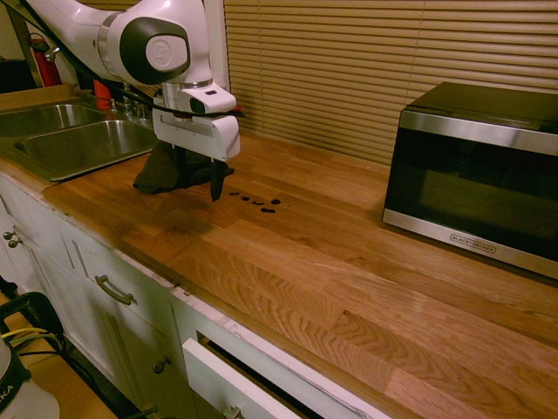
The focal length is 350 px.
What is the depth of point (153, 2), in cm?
47.8
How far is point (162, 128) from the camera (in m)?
0.658
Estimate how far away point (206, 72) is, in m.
0.564
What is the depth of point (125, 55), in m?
0.449
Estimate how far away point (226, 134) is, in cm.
56.5
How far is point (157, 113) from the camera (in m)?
0.649
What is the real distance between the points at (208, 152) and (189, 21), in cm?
20.1
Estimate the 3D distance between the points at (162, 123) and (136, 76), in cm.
18.5
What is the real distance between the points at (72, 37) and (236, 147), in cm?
27.6
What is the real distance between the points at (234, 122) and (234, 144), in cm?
3.6
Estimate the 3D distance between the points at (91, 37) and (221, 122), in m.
0.207
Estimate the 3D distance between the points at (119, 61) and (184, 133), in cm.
17.9
